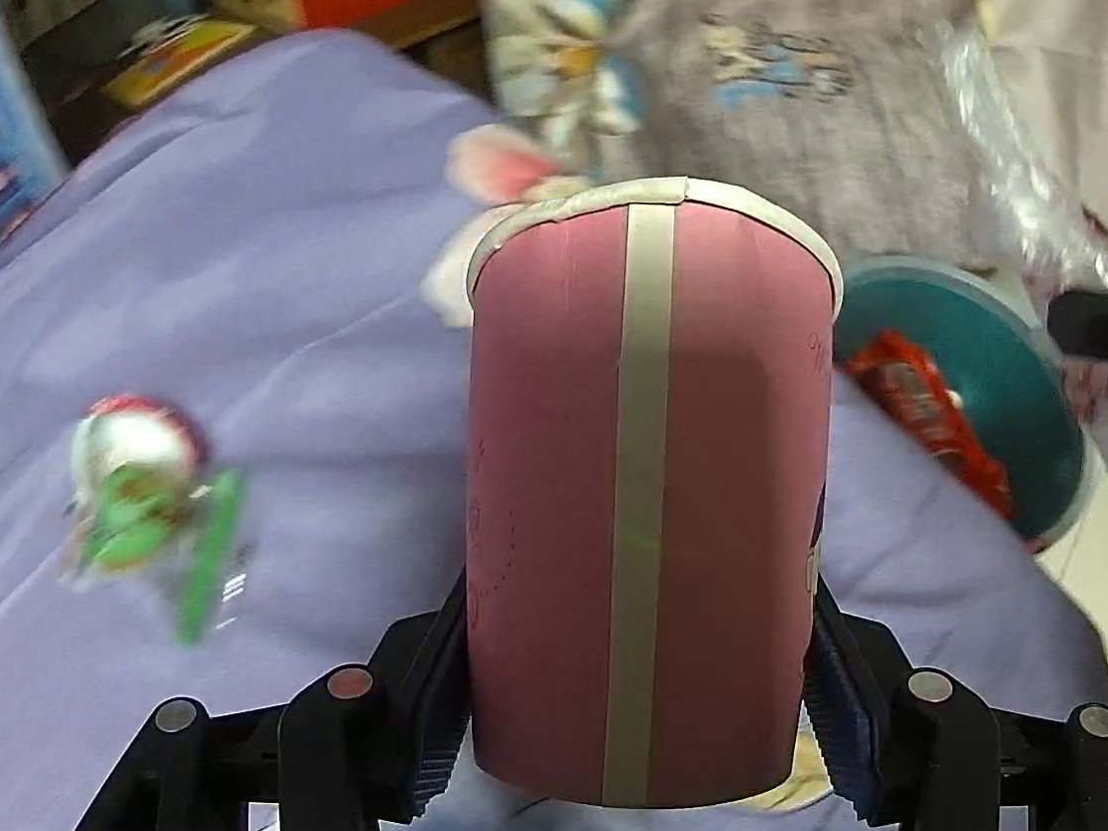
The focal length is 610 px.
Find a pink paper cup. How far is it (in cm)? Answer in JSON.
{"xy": [647, 486], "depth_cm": 7.8}
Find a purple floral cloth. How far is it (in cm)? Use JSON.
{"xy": [253, 246], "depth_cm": 27.6}
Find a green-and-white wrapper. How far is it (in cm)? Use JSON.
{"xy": [144, 496], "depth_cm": 18.5}
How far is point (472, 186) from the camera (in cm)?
28.0
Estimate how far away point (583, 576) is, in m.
0.08
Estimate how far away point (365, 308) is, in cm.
26.7
